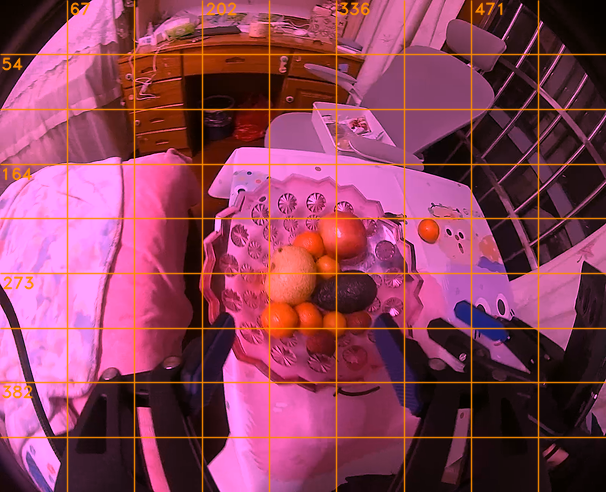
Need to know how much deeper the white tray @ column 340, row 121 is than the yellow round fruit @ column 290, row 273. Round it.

58 cm

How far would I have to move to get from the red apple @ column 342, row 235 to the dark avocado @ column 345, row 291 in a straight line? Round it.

7 cm

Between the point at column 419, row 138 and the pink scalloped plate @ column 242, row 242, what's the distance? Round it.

63 cm

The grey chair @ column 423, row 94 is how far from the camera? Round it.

55 cm

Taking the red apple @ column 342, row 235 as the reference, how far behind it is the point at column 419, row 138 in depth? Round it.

30 cm

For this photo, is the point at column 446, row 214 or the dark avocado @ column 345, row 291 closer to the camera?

The dark avocado @ column 345, row 291

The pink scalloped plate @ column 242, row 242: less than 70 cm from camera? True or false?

True

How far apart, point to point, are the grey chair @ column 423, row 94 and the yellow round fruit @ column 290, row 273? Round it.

75 cm

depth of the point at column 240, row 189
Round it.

38 cm

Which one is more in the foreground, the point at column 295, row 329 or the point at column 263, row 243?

The point at column 295, row 329

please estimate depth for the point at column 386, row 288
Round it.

31 cm

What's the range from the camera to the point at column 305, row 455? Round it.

22 cm

